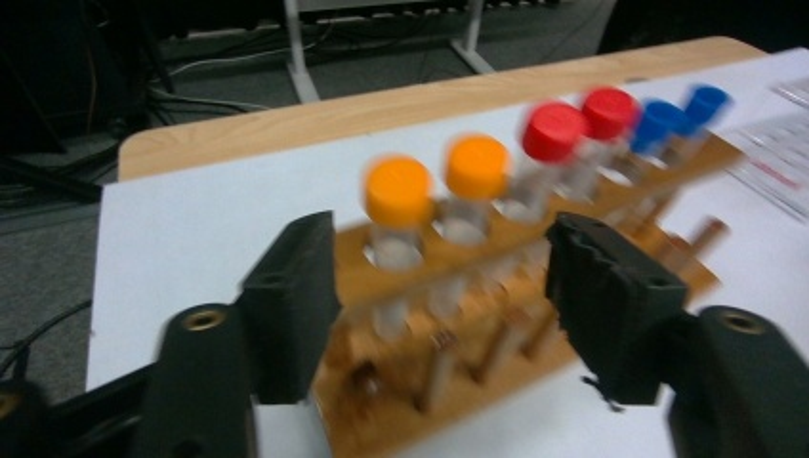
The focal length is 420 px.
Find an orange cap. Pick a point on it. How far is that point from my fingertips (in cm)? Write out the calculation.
Where the fingertips would meet: at (439, 257), depth ≈ 11.4 cm
Orange cap: at (476, 178), depth ≈ 13.4 cm
Forward = object depth - fingertip depth = 13.4 - 11.4 = 2.0 cm
Right of the fingertips ≈ 1.4 cm
Down from the fingertips ≈ -2.4 cm
Distance = sqrt(forward^2 + right^2 + down^2) = sqrt(2.0^2 + 1.4^2 + (-2.4)^2) = 3.4 cm
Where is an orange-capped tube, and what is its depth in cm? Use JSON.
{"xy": [403, 205], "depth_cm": 13.3}
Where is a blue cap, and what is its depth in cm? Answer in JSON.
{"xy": [664, 117], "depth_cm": 16.5}
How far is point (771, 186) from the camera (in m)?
0.321
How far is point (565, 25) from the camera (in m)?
2.156
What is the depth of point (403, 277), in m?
0.148
